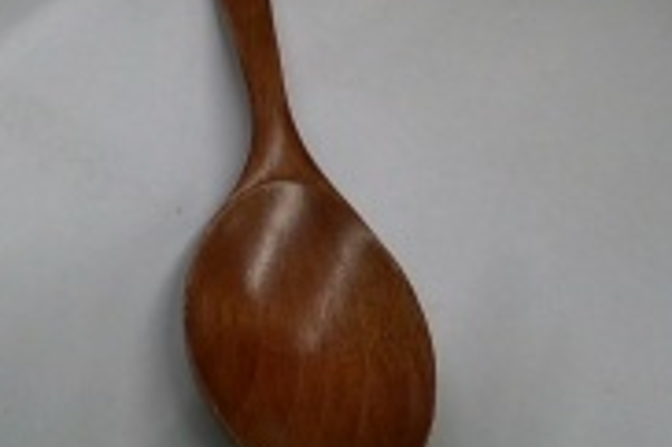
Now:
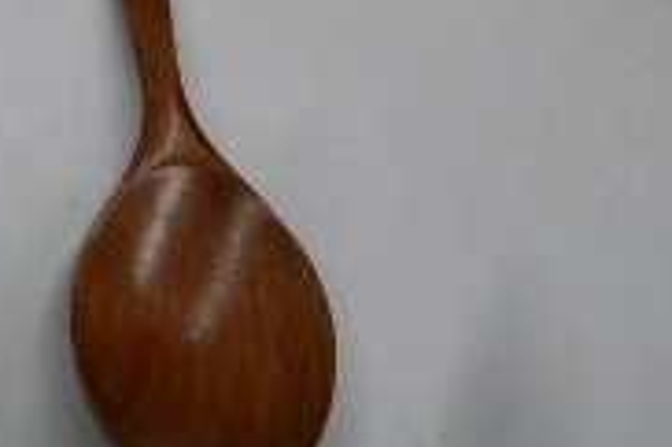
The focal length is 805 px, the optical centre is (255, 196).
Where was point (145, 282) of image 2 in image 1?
[254, 289]
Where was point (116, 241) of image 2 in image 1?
[225, 249]
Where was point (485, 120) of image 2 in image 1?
[570, 163]
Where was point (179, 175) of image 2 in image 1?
[292, 191]
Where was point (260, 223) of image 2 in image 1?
[361, 242]
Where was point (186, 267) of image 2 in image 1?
[295, 278]
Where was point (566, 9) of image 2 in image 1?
[650, 63]
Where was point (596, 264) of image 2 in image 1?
out of view
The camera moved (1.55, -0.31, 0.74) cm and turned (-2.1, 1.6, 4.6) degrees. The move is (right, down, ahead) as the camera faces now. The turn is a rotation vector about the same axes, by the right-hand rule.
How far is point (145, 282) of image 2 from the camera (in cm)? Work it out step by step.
In image 1: (254, 289)
Lens distortion: small
With the camera's turn undone = (254, 289) rotated by (2.1, -1.6, -4.6) degrees = (238, 260)
Parallax in x = 238 - 145 = 93 px
Pixels from centre = 238 - 255 = -17 px
Depth = (focal length · move right - pixels from centre · move ahead) / parallax = (805 · 1.55 - (-17) · 0.74) / 93 = (1247.75 - (-12.58)) / 93 = 1260.33 / 93 = 13.6 cm
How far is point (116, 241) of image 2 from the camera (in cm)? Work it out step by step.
In image 1: (225, 249)
Lens distortion: small
With the camera's turn undone = (225, 249) rotated by (2.1, -1.6, -4.6) degrees = (206, 223)
Parallax in x = 206 - 116 = 90 px
Pixels from centre = 206 - 255 = -49 px
Depth = (focal length · move right - pixels from centre · move ahead) / parallax = (805 · 1.55 - (-49) · 0.74) / 90 = (1247.75 - (-36.26)) / 90 = 1284.01 / 90 = 14.3 cm
